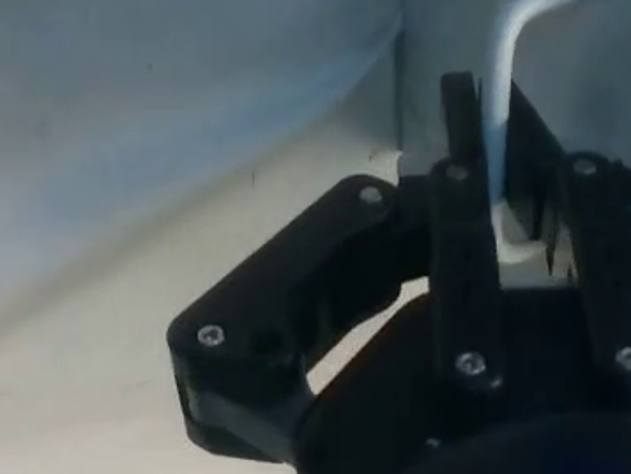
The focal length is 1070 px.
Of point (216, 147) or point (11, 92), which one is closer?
point (11, 92)

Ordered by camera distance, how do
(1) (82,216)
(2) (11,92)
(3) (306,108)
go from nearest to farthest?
(2) (11,92) → (1) (82,216) → (3) (306,108)

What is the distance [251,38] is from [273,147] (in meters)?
0.06

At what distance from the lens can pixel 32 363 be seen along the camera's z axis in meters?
0.54

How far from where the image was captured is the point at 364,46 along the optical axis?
1.834 feet

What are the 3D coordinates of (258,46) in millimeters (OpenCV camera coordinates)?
(-27, -92, 526)

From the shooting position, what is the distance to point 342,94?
56.4 cm

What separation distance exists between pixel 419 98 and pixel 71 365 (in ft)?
0.75

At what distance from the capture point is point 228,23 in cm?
51.2

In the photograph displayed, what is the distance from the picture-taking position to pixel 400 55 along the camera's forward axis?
22.61 inches

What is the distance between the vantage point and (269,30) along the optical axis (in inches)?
20.69

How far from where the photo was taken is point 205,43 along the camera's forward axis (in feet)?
1.67

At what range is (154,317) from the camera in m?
0.57

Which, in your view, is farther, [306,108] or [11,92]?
[306,108]

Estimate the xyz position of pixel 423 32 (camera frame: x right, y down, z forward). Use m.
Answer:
(0.055, -0.104, 0.554)

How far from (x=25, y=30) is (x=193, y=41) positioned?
79 mm

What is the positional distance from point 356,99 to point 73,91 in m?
0.16
